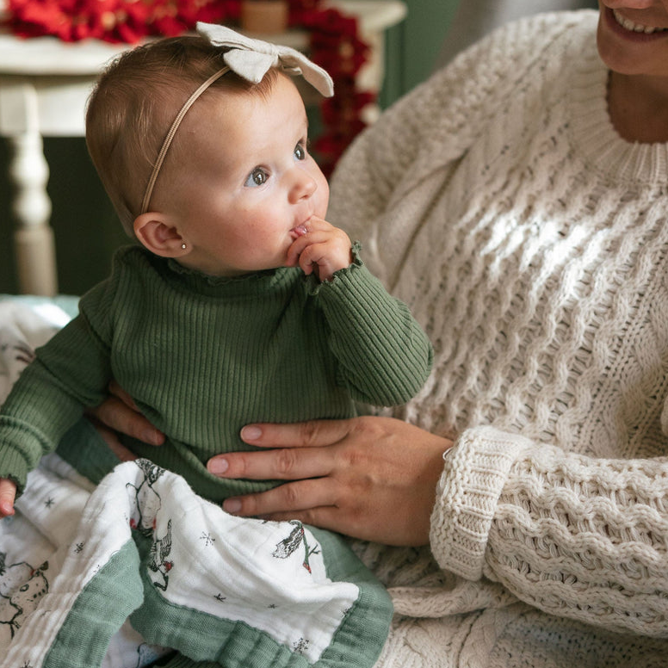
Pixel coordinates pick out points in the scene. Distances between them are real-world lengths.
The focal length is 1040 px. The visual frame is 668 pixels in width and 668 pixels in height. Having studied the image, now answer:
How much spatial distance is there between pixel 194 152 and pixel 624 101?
1.65ft

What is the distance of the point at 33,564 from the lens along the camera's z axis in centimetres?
95

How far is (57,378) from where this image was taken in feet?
3.35

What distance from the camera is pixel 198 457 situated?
991mm

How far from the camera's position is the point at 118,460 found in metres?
1.03

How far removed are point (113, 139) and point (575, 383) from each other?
49 cm

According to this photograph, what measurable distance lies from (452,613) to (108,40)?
3.37 feet

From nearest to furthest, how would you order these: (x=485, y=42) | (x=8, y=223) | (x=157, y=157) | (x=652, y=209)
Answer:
(x=157, y=157) → (x=652, y=209) → (x=485, y=42) → (x=8, y=223)

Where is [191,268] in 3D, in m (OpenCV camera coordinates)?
(-0.13, -0.06, 0.95)

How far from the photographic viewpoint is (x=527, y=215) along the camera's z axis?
110cm

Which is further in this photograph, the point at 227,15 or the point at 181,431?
the point at 227,15

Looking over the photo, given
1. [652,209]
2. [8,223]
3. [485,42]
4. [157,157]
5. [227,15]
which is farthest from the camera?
[8,223]

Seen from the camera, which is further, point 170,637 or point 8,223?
point 8,223

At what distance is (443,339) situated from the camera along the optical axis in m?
1.11

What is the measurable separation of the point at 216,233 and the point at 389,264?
0.36 m

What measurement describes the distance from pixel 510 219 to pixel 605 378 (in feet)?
0.67

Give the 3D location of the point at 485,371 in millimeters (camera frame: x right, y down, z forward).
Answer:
(155, 38, 1070)

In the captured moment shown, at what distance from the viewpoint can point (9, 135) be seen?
160 cm

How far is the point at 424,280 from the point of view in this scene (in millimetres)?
1154

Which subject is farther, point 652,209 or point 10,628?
point 652,209

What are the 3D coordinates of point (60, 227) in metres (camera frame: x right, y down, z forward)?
(-0.60, -0.24, 2.27)

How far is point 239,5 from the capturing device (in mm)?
1634

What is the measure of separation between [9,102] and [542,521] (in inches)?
41.9
